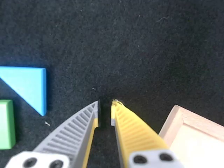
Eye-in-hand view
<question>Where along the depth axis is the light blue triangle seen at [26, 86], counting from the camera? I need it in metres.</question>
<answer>Close to 0.110 metres.</answer>
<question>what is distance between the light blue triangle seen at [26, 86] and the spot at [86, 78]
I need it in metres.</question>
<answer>Around 0.041 metres.</answer>
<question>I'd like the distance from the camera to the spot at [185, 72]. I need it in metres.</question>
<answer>Estimated at 0.129 metres.</answer>
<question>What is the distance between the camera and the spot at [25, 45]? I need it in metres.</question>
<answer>0.114 metres or so.</answer>
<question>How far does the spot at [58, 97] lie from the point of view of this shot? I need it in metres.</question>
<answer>Estimated at 0.122 metres.</answer>
